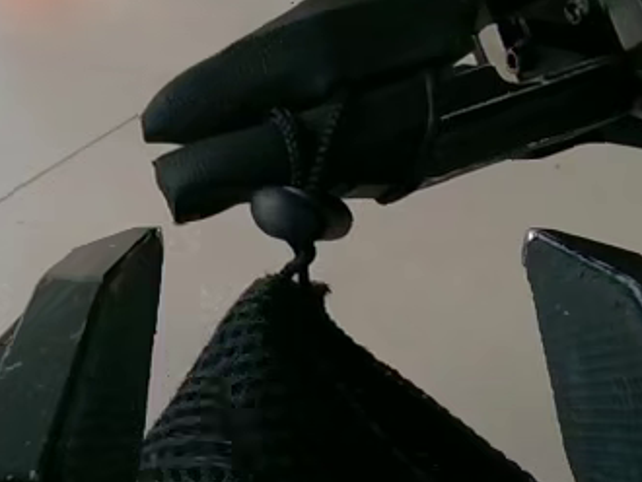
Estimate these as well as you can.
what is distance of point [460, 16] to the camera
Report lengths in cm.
Estimated at 11.7 cm.

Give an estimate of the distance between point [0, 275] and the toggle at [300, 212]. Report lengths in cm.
I'd say 20.2 cm.

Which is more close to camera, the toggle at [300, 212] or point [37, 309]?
Point [37, 309], I think.

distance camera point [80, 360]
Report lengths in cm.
I'd estimate 6.9 cm.

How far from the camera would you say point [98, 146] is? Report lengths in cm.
Depth: 35.7 cm.

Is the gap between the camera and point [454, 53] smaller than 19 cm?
Yes.

